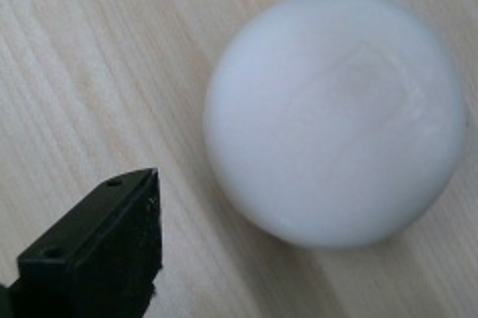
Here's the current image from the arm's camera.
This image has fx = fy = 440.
Q1. Looking at this photo, what's the depth of the white soap bar (millimetres)?
A1. Roughly 104 mm

Q2. Tell me the width of the white soap bar in the real world. Measure in millimetres.
A2. Roughly 63 mm

